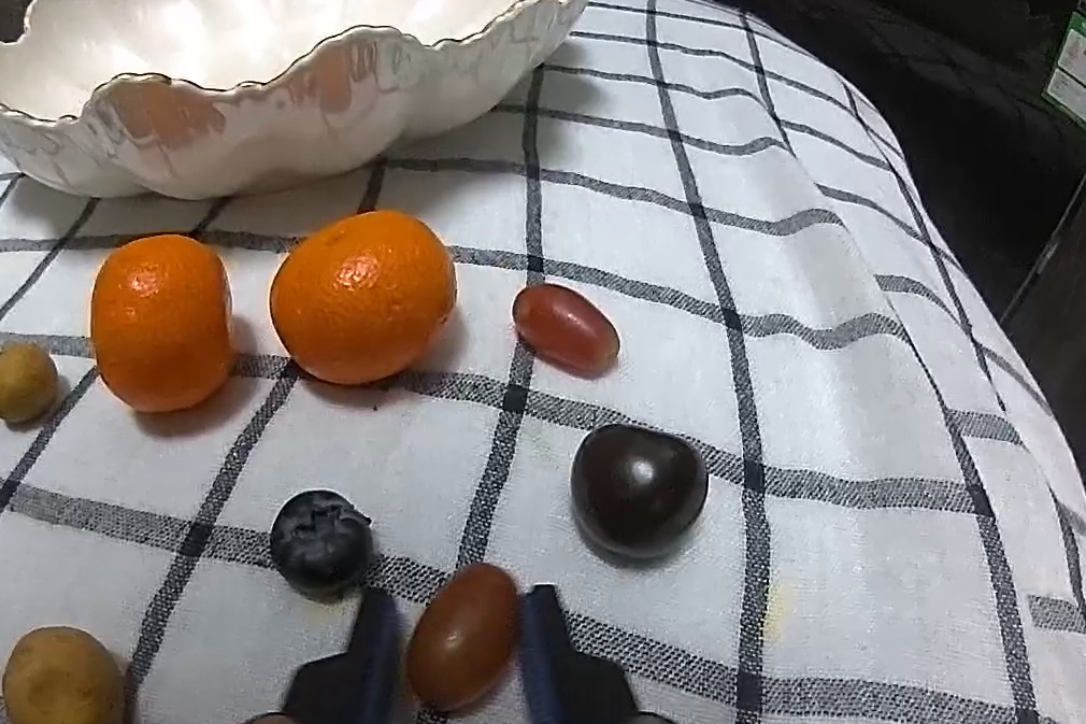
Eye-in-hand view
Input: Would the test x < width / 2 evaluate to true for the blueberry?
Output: yes
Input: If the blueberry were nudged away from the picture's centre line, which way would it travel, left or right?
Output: left
